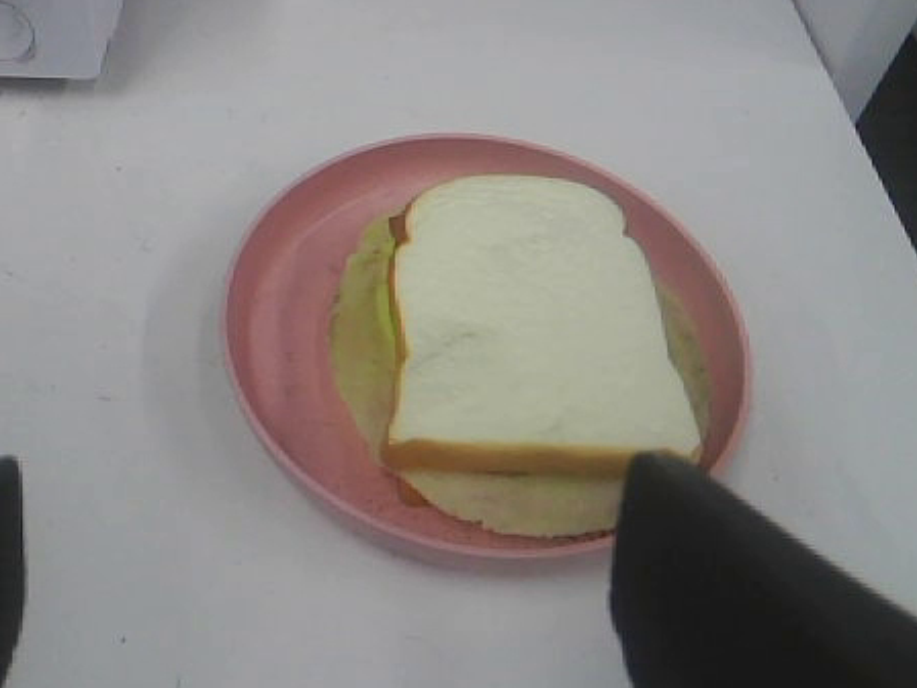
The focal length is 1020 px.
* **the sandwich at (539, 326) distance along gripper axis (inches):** 9.5
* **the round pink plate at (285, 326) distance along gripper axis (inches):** 11.4
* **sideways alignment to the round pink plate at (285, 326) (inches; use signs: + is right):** -0.4
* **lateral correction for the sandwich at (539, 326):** right
